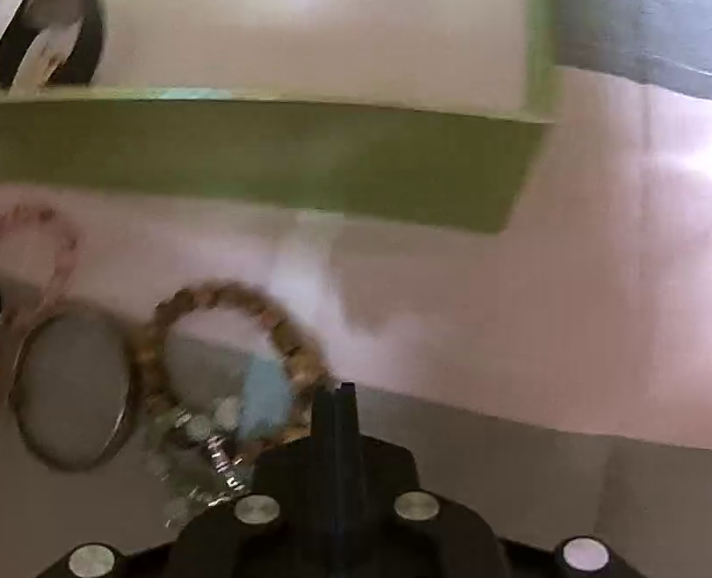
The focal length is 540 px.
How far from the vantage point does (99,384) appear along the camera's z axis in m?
0.172

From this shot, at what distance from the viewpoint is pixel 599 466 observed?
0.492ft

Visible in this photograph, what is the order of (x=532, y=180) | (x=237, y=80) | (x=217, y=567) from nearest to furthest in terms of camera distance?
(x=217, y=567)
(x=532, y=180)
(x=237, y=80)

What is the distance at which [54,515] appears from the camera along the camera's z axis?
0.163 m

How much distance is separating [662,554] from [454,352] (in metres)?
0.100

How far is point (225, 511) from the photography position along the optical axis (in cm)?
8.2

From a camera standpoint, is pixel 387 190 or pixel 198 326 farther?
pixel 198 326

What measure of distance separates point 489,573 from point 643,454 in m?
0.111

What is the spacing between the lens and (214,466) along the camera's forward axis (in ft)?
0.532

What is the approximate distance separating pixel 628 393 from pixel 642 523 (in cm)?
4.4

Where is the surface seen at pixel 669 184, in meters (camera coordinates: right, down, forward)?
(0.110, -0.036, 0.165)

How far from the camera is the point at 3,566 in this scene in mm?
159

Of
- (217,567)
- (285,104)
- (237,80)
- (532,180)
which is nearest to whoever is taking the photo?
(217,567)

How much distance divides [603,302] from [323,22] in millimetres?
146

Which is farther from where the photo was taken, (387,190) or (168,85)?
(168,85)

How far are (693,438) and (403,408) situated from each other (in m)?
0.098

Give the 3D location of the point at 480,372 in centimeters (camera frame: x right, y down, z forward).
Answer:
(3.8, 2.5, 16.0)

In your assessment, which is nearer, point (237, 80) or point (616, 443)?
point (616, 443)

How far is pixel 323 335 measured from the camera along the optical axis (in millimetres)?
168

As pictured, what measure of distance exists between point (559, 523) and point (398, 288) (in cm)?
9.1

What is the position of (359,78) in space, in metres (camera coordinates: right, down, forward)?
(0.002, -0.076, 0.186)

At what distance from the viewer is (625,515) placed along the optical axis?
146 mm

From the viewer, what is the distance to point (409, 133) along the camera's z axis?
0.374 feet
